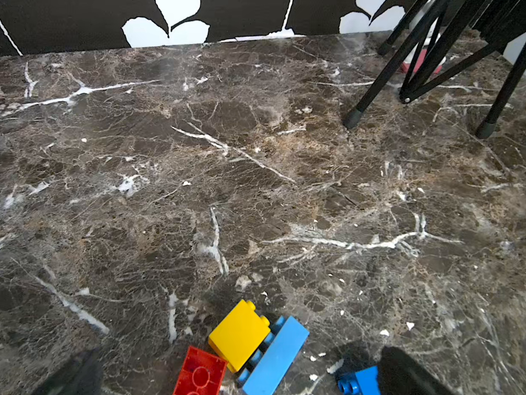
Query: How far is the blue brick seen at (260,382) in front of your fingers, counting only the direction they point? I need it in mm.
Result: 66
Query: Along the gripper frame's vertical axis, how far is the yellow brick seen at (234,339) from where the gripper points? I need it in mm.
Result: 102 down
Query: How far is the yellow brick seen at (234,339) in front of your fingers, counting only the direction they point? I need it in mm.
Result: 88
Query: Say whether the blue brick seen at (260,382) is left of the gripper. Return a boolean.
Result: False
